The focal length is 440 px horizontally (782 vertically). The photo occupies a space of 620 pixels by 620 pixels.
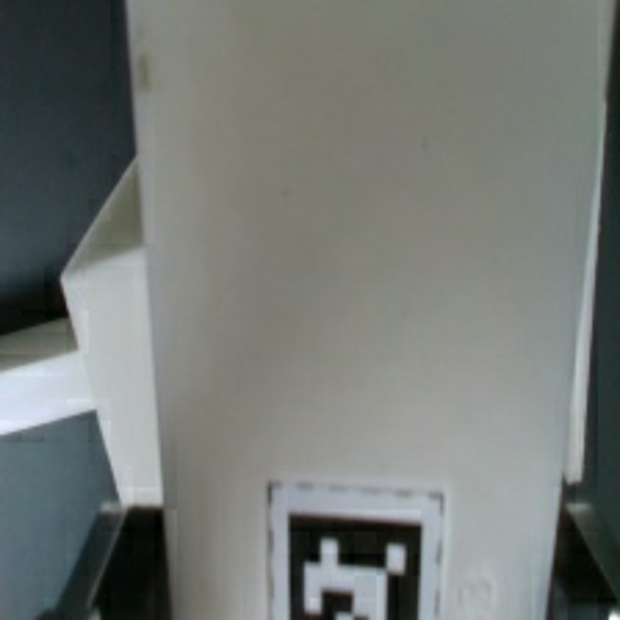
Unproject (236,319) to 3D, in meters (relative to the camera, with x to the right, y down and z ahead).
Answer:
(-0.012, 0.001, 0.065)

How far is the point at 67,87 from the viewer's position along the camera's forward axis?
221 millimetres

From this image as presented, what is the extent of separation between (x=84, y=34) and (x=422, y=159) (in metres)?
0.211

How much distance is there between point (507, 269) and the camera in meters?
0.062

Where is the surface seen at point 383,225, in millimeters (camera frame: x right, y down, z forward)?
(10, -6, 62)

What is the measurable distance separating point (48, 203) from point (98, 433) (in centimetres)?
8.0

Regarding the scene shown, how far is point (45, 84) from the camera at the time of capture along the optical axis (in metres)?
0.220

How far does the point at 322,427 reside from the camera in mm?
67

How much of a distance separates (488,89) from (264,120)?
0.099ft

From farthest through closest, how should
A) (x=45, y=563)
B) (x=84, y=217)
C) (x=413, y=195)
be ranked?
1. (x=45, y=563)
2. (x=84, y=217)
3. (x=413, y=195)

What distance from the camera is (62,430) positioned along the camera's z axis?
0.261 metres

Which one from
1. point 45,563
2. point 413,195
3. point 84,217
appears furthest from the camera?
point 45,563

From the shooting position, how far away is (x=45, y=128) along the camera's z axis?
225mm

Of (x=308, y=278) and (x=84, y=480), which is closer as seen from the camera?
(x=308, y=278)

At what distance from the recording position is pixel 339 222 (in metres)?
0.062

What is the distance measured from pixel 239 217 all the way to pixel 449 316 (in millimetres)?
31

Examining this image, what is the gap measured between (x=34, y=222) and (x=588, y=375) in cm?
31.8

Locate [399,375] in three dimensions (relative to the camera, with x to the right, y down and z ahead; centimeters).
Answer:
(1.3, 0.6, 6.5)

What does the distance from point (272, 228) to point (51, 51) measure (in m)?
0.208

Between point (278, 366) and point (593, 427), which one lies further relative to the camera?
point (593, 427)

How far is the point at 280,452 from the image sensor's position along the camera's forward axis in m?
0.068

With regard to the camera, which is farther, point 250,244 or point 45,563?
point 45,563

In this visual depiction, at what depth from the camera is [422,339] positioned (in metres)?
0.064
